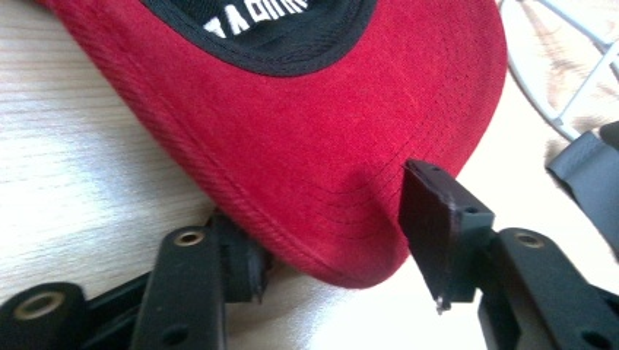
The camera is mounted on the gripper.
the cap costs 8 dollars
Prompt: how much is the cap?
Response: 8 dollars

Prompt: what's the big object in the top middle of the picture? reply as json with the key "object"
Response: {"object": "red cap"}

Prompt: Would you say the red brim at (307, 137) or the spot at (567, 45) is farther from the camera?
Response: spot at (567, 45)

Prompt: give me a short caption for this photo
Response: gripper reaching for a red cap

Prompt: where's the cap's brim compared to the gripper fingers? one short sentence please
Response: the brim is between the two black gripper fingers.

